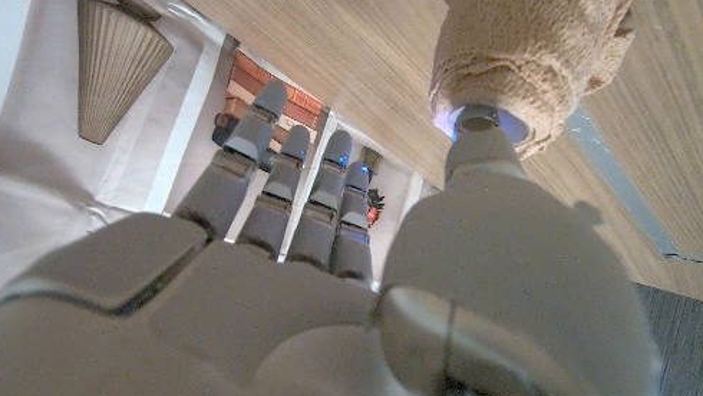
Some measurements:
I need the actual distance from pixel 190,106 to pixel 396,129, not the on-screen one.
=> 23.8 cm
Which lies at the greater depth: pixel 396,129 or pixel 69,211?
=> pixel 396,129
Is pixel 60,231 more in the foreground than pixel 677,25? Write 1 for yes and 0 for no.
=> 0
Distance of pixel 0,177 from the lens?
=> 26.3 cm
How far is pixel 175,141 from me, looking through this camera?
=> 32.9 cm
What's the range from the camera to pixel 190,106?
=> 32.8 cm
